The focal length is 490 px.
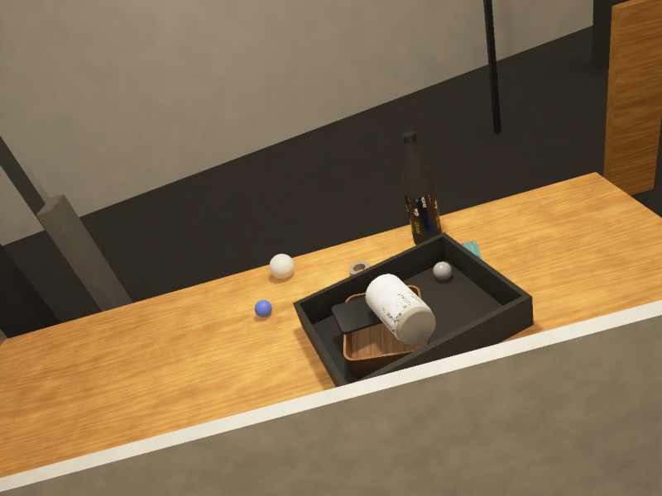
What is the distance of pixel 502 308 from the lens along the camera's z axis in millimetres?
917

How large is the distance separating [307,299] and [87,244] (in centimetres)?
125.0

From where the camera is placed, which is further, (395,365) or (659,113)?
(659,113)

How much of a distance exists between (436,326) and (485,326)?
13.2cm

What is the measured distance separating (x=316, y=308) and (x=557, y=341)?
645mm

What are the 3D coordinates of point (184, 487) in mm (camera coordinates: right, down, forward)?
(-180, 293, 596)

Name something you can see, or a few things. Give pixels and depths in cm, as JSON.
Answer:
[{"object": "ball", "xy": [442, 270], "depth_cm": 111.3}, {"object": "jar", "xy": [400, 310], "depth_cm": 89.2}]

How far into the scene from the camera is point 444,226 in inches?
52.04

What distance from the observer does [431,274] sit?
116.6cm

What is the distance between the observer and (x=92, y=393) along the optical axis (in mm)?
1138

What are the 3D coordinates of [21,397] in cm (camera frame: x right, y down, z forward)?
(-75.9, 36.6, 119.4)

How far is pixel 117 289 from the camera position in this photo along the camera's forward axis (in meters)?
2.072

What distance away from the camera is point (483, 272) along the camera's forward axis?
1039 millimetres

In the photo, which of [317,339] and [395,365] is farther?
[317,339]

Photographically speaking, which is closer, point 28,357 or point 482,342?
point 482,342

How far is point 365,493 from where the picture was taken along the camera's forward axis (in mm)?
646

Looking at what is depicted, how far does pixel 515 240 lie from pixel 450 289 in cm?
23.0

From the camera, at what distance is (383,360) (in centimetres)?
92.9
